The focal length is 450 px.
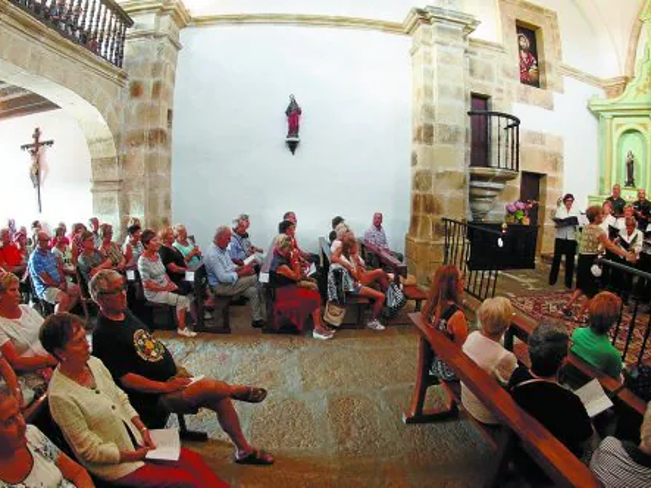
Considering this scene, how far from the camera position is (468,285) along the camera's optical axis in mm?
6293

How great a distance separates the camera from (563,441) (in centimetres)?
208

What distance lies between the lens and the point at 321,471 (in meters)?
2.55

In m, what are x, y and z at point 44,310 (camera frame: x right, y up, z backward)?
(-3.15, -0.75, -4.89)

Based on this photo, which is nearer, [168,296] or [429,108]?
[168,296]

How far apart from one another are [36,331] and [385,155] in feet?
19.9

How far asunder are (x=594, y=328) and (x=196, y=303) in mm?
3684

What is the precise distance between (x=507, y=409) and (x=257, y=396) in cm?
131

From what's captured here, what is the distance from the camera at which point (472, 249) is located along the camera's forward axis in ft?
25.8

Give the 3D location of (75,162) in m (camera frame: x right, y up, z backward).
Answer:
(-4.28, 1.40, -7.48)

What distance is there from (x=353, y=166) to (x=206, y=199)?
2504 millimetres

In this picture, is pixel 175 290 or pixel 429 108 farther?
pixel 429 108

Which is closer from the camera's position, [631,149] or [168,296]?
[168,296]

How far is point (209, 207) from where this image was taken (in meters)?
7.24

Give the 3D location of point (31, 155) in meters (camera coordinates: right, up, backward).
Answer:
(-5.23, 1.58, -7.74)

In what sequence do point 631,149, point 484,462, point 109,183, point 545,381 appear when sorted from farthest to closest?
1. point 631,149
2. point 109,183
3. point 484,462
4. point 545,381

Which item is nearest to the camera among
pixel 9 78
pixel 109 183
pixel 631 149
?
pixel 9 78

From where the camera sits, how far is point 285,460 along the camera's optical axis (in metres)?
2.62

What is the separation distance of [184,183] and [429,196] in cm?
401

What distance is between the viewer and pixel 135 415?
2049 mm

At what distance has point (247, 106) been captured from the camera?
23.6 feet

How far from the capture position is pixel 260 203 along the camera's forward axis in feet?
24.2

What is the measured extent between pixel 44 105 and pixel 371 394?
704 centimetres
